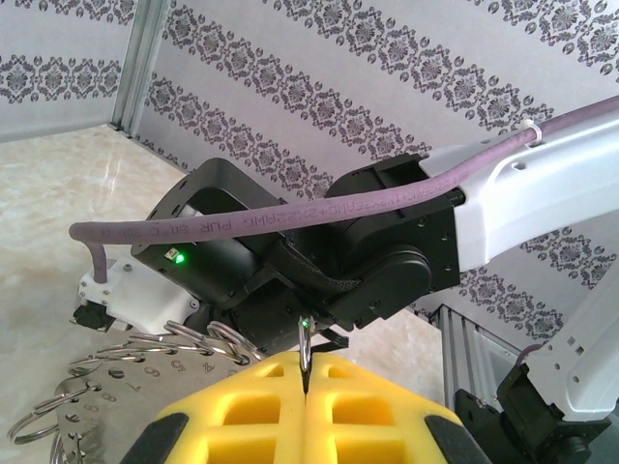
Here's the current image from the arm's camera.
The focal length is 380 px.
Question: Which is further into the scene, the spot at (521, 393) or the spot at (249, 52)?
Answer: spot at (249, 52)

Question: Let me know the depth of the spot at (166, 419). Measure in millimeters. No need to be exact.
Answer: 63

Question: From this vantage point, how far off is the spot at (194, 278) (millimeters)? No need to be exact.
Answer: 195

